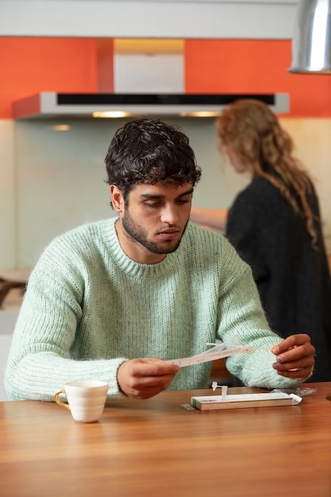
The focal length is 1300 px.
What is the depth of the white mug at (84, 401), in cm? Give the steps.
Endpoints: (54, 398), (106, 398)
Real size ~ 8.6 cm
Size in pixels = 106 - 54 = 52 px
Distance from the camera = focal length * real size / size in pixels = 1300 * 8.6 / 52 = 215.0 cm
